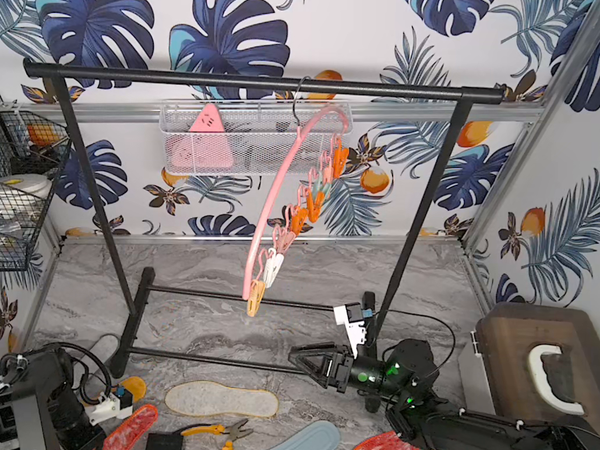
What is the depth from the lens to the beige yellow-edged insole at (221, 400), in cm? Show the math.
Edge pixels: (164, 398), (278, 401)
True size ≈ 24.5 cm
Apparent size = √((278 − 164)² + (401 − 398)²) = 114 px
Focal length ≈ 430 px
Depth = focal length × true size / apparent size = 430 × 24.5 / 114 = 92.4 cm
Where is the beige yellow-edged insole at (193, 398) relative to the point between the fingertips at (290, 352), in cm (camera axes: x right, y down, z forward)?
-18.9, 12.3, 16.7
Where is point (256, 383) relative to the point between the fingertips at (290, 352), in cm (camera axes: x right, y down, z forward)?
-5.2, 9.7, 20.1
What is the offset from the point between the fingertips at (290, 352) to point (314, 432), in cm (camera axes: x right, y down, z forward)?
6.3, 18.2, 12.5
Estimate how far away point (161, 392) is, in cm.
94.9
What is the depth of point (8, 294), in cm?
104.5
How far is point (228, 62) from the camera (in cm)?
88.9
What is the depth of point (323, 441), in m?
0.876
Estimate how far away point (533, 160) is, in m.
1.019
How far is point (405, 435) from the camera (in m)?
0.673
